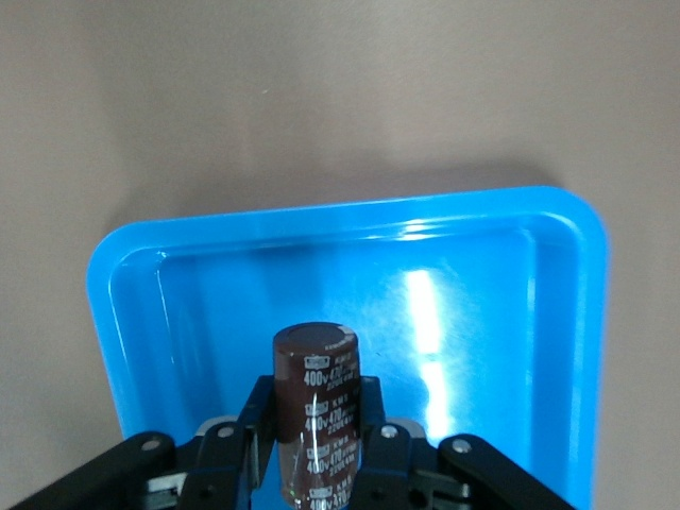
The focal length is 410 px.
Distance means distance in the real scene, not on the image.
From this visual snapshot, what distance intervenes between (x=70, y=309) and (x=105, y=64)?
14.2 centimetres

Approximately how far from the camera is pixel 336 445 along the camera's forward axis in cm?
14.1

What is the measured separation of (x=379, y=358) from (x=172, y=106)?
181mm

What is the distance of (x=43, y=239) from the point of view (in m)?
0.235

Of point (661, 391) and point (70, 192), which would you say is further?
point (661, 391)

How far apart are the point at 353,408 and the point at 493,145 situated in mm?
154

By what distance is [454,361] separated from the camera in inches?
9.63

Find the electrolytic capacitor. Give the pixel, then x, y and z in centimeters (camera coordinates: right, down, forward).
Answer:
[317, 360], at (-0.9, 3.3, 13.4)

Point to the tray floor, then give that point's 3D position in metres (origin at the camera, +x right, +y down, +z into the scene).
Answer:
(458,318), at (0.067, 0.034, 0.238)

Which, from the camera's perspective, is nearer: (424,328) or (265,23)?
(265,23)

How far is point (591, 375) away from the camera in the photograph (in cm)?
21.3

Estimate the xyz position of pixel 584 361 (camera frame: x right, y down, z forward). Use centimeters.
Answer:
(12.5, 5.3, 21.1)

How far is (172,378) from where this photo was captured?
24.9 centimetres

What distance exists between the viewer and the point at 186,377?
25.0 centimetres

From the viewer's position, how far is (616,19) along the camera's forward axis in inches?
7.94

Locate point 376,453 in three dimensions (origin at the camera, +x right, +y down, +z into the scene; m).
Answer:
(0.009, 0.051, 0.107)

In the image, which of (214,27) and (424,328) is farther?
(424,328)

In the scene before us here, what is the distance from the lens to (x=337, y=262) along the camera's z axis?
0.231 metres

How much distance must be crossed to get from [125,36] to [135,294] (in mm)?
134
